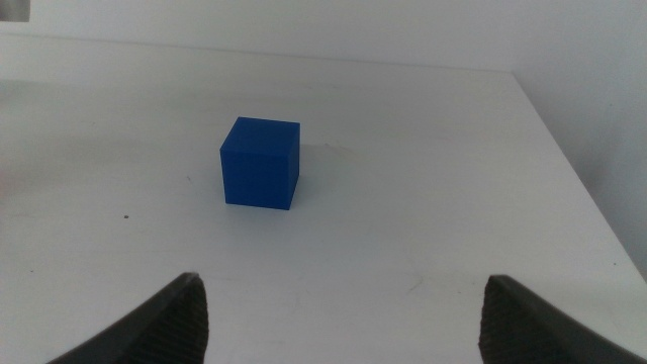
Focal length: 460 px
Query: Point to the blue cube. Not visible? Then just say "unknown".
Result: column 261, row 163
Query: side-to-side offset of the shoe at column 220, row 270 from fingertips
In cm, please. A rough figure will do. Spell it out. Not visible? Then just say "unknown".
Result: unknown
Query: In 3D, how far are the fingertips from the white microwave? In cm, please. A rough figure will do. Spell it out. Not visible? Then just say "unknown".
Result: unknown
